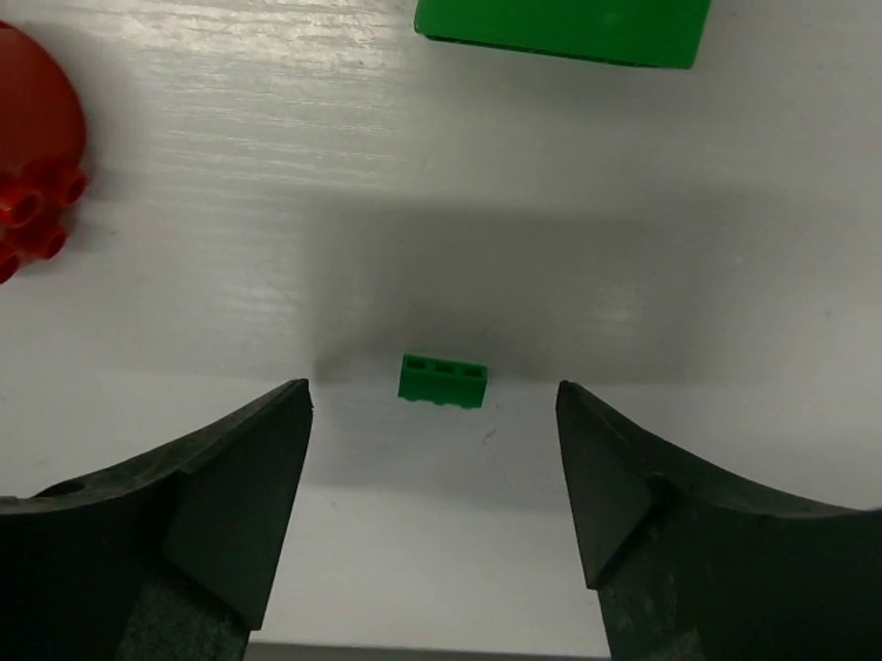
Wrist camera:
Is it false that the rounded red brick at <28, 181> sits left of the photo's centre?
no
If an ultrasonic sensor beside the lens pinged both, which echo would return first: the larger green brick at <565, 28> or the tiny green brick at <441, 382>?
the larger green brick
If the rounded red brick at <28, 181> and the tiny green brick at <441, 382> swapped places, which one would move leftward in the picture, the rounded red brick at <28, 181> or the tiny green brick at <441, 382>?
the tiny green brick
